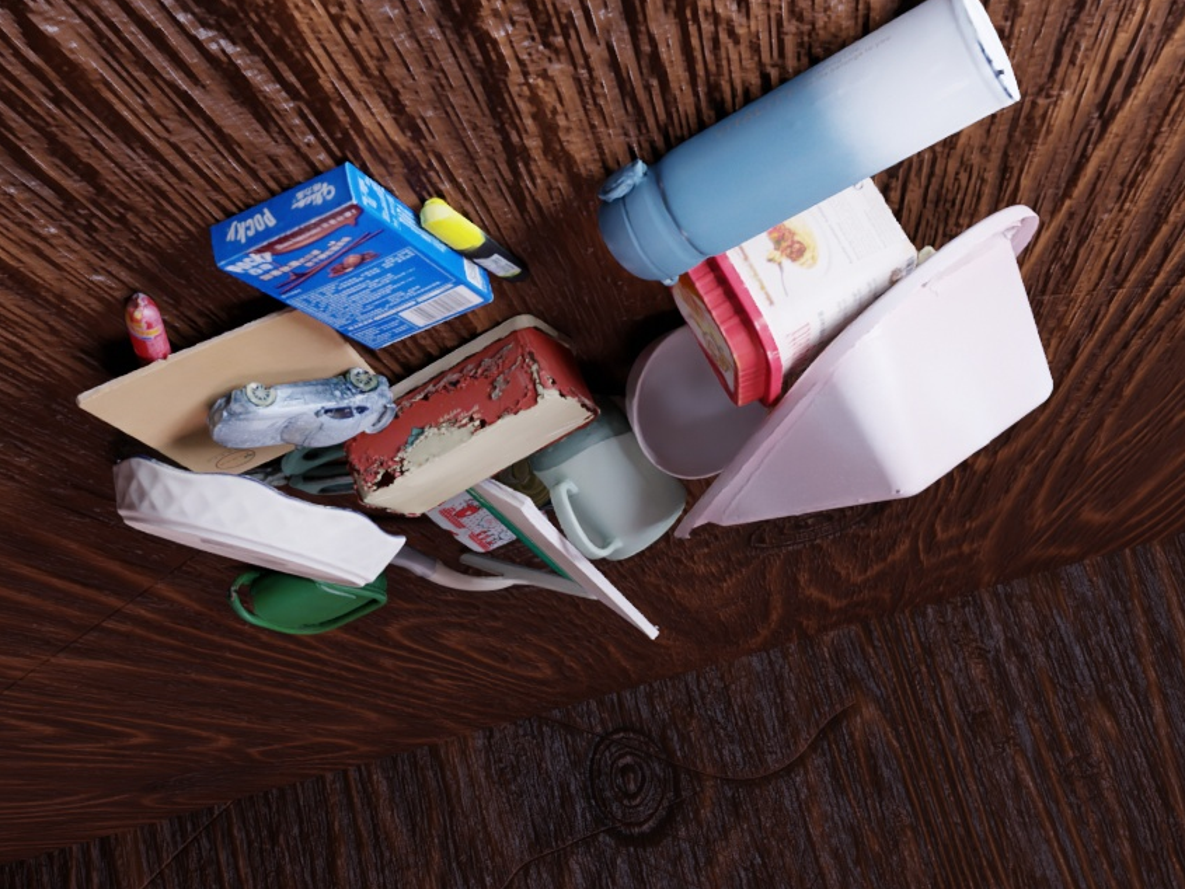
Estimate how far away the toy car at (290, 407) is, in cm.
82.6
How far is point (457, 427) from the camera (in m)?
0.854
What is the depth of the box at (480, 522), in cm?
117.2
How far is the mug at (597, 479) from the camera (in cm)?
96.9
